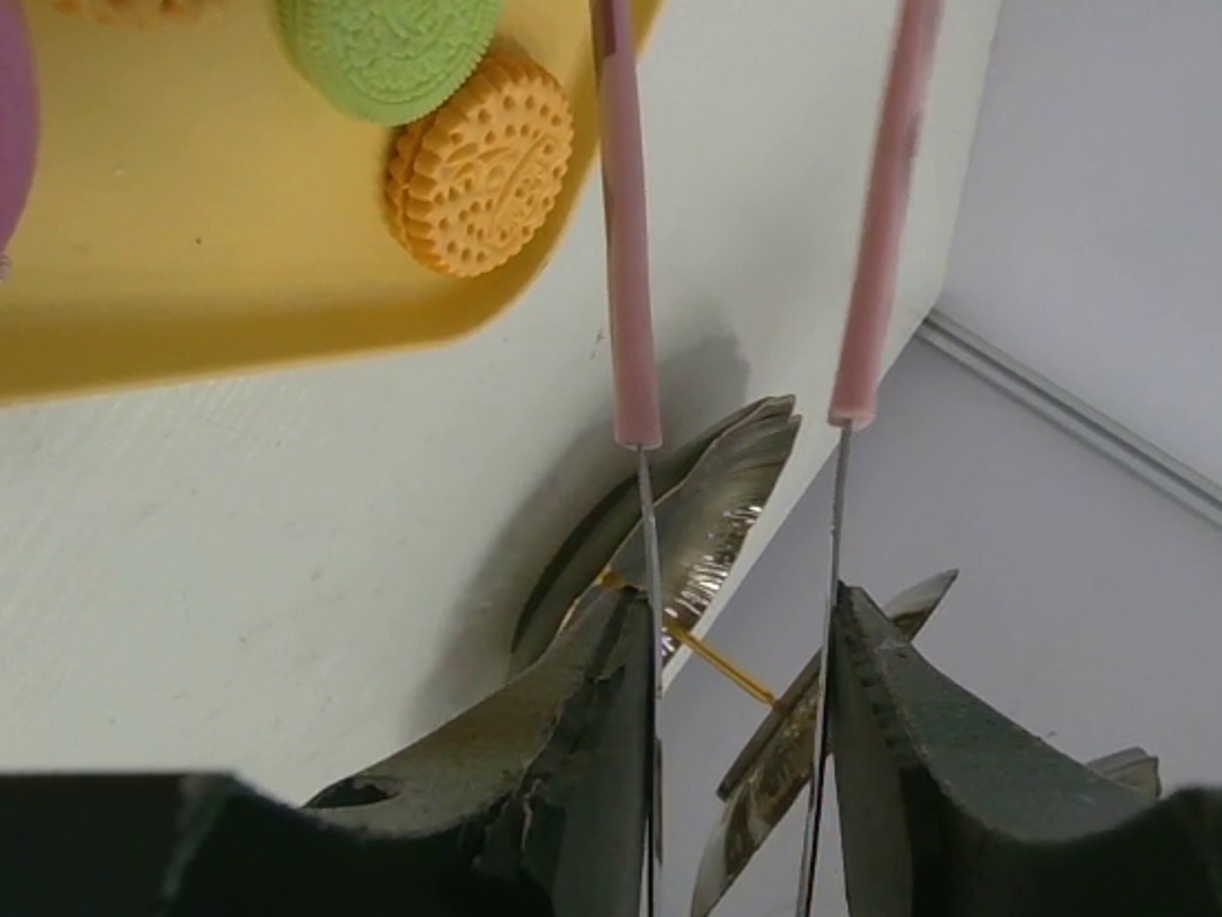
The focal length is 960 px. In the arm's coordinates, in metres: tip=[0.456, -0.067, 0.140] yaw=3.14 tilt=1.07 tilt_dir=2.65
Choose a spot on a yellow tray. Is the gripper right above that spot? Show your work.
Yellow tray: pixel (209, 260)
Where the gripper would land: (200, 263)
Error right in the image ≈ 0.002 m
Error up in the image ≈ -0.001 m
Image right, in the arm's axes = (cos(yaw), sin(yaw)) = (cos(3.14), sin(3.14)) = (-1.000, 0.002)
Image up, in the arm's axes = (-sin(yaw), cos(yaw)) = (-0.002, -1.000)
Move = error right × image right + error up × image up = 0.002 × (-1.000, 0.002) + (-0.001) × (-0.002, -1.000) = (-0.002, 0.001) m
Goal = tip + move = (0.456, -0.067) + (-0.002, 0.001) = (0.454, -0.066) m
Distance to move = √((-0.002)² + 0.001²) = 0.002 m
Lined up (within 0.02 m)? 0.002 < 0.02, so yes
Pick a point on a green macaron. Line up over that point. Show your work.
Green macaron: pixel (390, 9)
Where the gripper would land: (200, 263)
Error right in the image ≈ 0.050 m
Error up in the image ≈ 0.019 m
Image right, in the arm's axes = (cos(yaw), sin(yaw)) = (cos(3.14), sin(3.14)) = (-1.000, 0.002)
Image up, in the arm's axes = (-sin(yaw), cos(yaw)) = (-0.002, -1.000)
Move = error right × image right + error up × image up = 0.050 × (-1.000, 0.002) + 0.019 × (-0.002, -1.000) = (-0.050, -0.019) m
Goal = tip + move = (0.456, -0.067) + (-0.050, -0.019) = (0.406, -0.086) m
Distance to move = √((-0.050)² + (-0.019)²) = 0.053 m
Lined up already (within 0.02 m)? 0.053 ≥ 0.02, so no
